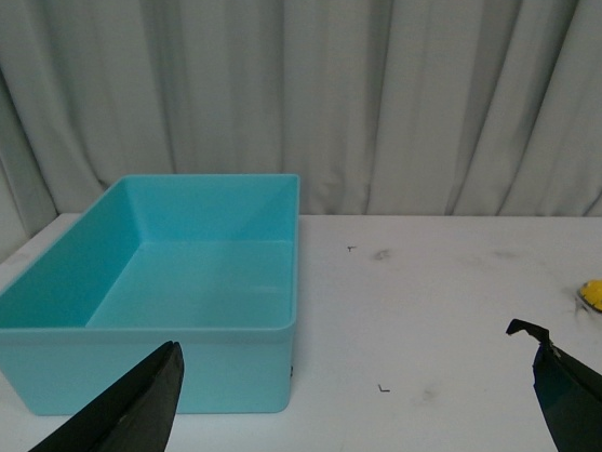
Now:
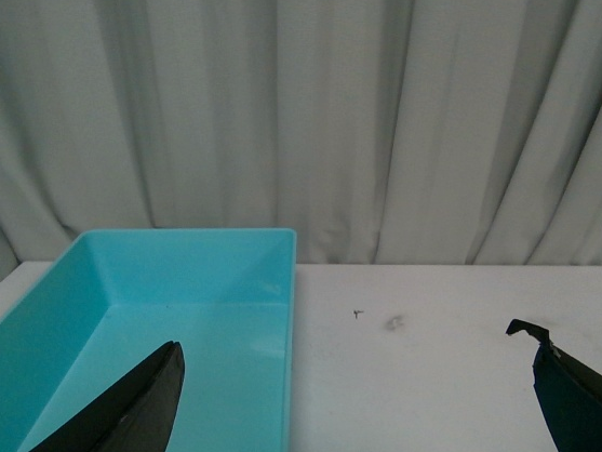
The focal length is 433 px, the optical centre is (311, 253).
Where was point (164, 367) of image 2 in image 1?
on the gripper
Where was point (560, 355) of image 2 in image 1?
on the gripper
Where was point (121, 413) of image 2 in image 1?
on the gripper
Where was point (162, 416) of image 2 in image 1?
on the gripper
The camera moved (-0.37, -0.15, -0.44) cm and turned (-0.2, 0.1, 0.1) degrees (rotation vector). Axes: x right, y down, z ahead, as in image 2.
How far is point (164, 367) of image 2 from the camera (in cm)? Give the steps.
In image 1: it moves with the camera, so can't triangulate
Estimated depth ~ 8.8 cm
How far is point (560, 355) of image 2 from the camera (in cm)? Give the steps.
In image 1: it moves with the camera, so can't triangulate
Estimated depth ~ 9.2 cm
